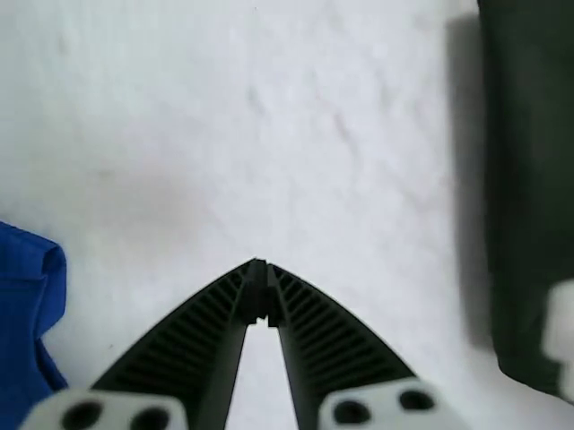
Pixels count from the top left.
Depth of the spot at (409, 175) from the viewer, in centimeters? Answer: 17.5 centimeters
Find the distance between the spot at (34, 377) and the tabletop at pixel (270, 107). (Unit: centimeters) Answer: 15.3 centimeters
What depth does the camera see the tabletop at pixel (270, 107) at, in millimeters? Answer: 174 millimeters
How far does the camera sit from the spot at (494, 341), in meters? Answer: 0.174 meters
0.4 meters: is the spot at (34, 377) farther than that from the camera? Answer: No
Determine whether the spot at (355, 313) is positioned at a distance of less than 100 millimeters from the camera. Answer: No
